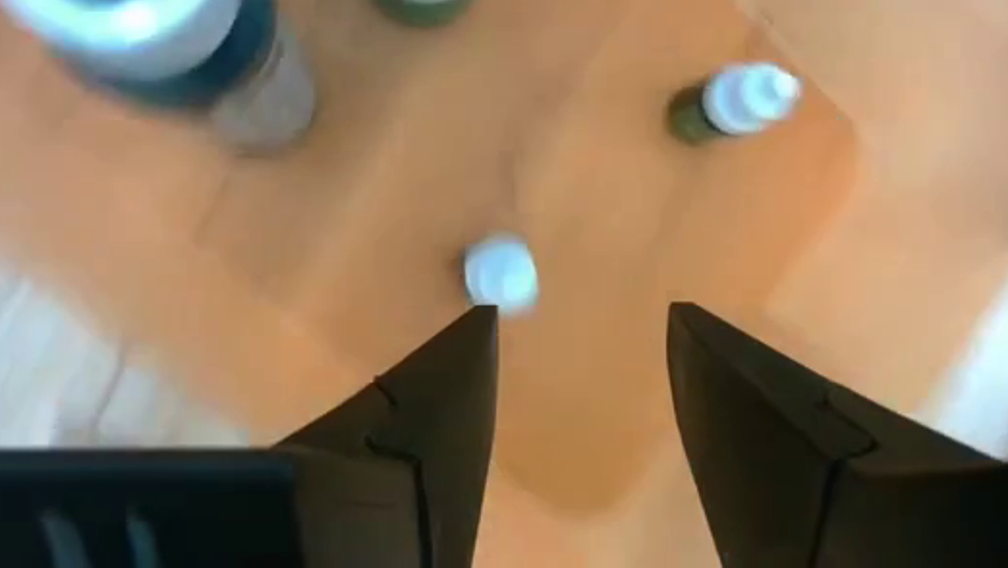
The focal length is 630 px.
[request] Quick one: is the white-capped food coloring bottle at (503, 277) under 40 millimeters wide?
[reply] yep
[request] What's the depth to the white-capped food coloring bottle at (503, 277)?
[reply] 0.171 meters
